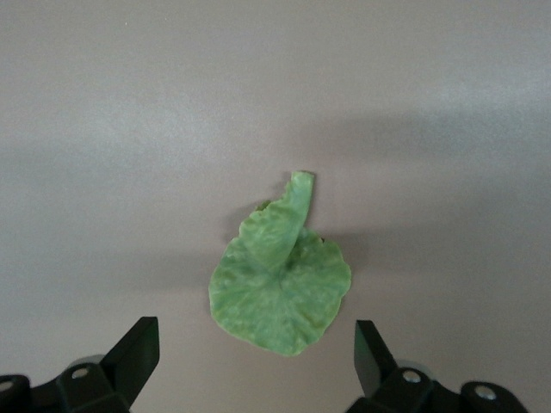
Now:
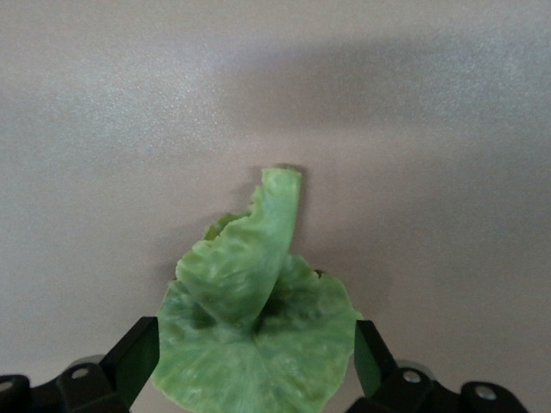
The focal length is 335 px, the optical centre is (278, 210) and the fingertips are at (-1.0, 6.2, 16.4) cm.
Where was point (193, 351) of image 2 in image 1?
[239, 292]
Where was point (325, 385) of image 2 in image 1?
[325, 317]
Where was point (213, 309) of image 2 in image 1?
[258, 258]
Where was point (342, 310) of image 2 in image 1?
[337, 263]
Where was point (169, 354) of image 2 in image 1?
[223, 293]
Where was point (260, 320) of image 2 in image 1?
[284, 271]
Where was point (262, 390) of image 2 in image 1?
[283, 320]
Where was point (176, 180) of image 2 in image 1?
[237, 178]
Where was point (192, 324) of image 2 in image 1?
[240, 272]
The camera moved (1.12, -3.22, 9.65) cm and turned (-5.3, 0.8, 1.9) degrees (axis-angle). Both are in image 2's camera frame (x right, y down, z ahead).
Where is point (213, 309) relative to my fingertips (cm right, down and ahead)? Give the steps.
Match in image 1: (258, 258)
Lens distortion: small
Corrected for the turn = (258, 258) rotated by (5.3, -0.8, -1.9) degrees = (255, 227)
Parallax in y = 227 - 309 = -82 px
Pixels from centre = 227 - 210 = 17 px
Depth = (focal length · move down - pixels from centre · move ahead) / parallax = (335 · (-3.22) - 17 · 9.65) / (-82) = (-1078.7 - 164.05) / (-82) = -1242.75 / (-82) = 15.2 cm
Right of the camera = (x - centre x) · depth / focal length = (213 - 278) · 15.2 / 335 = -2.9 cm
Down from the camera = (y - centre y) · depth / focal length = (309 - 210) · 15.2 / 335 = 4.5 cm
Offset = (right, down, depth) - fingertips = (-2.9, 4.5, 15.2) - (-1.0, 6.2, 16.4) = (-1.9, -1.7, -1.2) cm
Between the fingers? no
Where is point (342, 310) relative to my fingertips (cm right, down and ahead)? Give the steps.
Match in image 1: (337, 263)
Lens distortion: small
Corrected for the turn = (337, 263) rotated by (5.3, -0.8, -1.9) degrees = (333, 230)
Parallax in y = 230 - 310 = -80 px
Pixels from centre = 230 - 210 = 20 px
Depth = (focal length · move down - pixels from centre · move ahead) / parallax = (335 · (-3.22) - 20 · 9.65) / (-80) = (-1078.7 - 193) / (-80) = -1271.7 / (-80) = 15.9 cm
Right of the camera = (x - centre x) · depth / focal length = (342 - 278) · 15.9 / 335 = 3.0 cm
Down from the camera = (y - centre y) · depth / focal length = (310 - 210) · 15.9 / 335 = 4.7 cm
Offset = (right, down, depth) - fingertips = (3.0, 4.7, 15.9) - (-1.0, 6.2, 16.4) = (4.0, -1.5, -0.5) cm
Between the fingers? maybe
